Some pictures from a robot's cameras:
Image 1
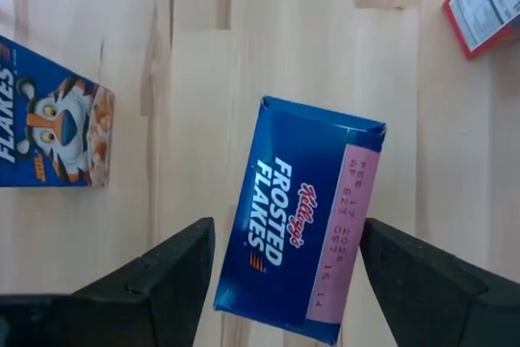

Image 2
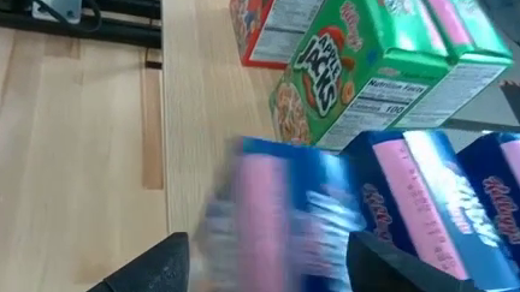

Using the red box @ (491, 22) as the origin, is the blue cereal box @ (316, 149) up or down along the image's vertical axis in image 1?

down

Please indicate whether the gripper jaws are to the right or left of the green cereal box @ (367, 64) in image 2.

left

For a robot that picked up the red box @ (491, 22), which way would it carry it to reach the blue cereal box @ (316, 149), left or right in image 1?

left

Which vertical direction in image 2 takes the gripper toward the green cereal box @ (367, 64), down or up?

up

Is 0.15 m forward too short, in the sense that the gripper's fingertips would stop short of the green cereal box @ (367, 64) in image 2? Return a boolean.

false

